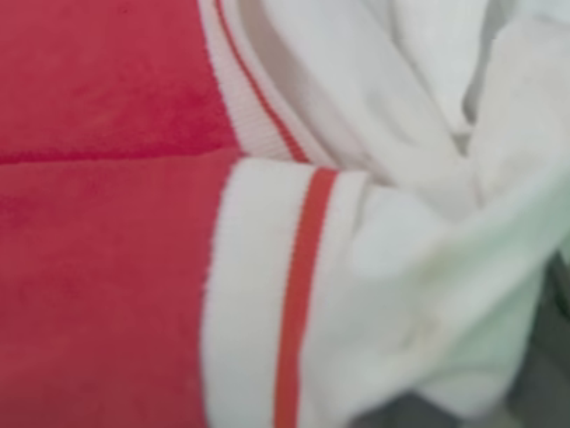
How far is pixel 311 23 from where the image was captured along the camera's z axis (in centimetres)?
10.9

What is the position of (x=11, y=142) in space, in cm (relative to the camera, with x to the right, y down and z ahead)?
(-5.1, -1.4, 15.0)

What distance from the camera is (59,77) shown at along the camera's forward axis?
14.6 cm

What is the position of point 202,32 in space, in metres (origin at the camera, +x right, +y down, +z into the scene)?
(-0.014, -0.032, 0.128)

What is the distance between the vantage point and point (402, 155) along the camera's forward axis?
10.2 cm

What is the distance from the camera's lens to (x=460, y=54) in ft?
0.340

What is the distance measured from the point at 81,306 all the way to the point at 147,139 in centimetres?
3.2

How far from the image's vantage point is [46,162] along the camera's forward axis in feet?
0.476

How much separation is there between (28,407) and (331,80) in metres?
0.083

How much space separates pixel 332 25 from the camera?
108 mm

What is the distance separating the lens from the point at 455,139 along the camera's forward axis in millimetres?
102

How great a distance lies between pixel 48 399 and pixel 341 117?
7.6 centimetres

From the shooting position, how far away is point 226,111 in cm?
12.7

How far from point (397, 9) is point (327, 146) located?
0.026 m

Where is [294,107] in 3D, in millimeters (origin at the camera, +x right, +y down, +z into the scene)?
(2, -17, 115)

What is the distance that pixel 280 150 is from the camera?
0.119 metres
